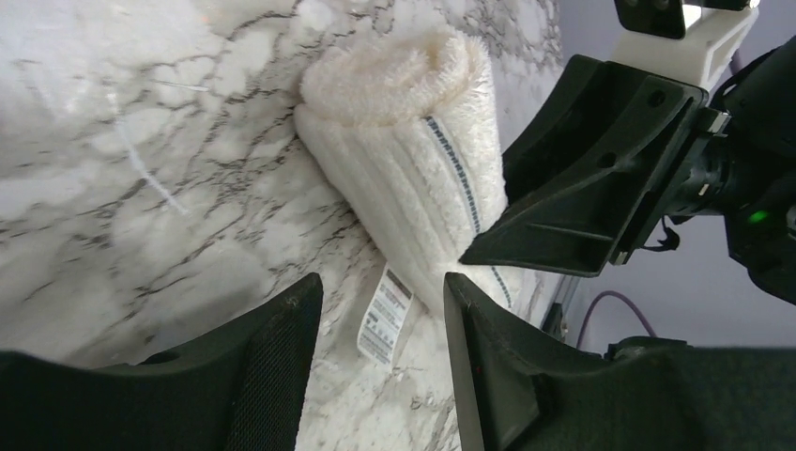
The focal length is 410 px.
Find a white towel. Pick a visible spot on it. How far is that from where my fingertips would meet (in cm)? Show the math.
Where the fingertips would meet: pixel (381, 281), depth ≈ 14.9 cm
White towel: pixel (396, 122), depth ≈ 14.5 cm
Forward = object depth - fingertip depth = 14.5 - 14.9 = -0.4 cm
Right of the fingertips ≈ 0.5 cm
Down from the fingertips ≈ -5.7 cm
Distance = sqrt(forward^2 + right^2 + down^2) = sqrt((-0.4)^2 + 0.5^2 + (-5.7)^2) = 5.7 cm
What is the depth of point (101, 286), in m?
0.11
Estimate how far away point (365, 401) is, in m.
0.21
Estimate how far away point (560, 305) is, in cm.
54.9
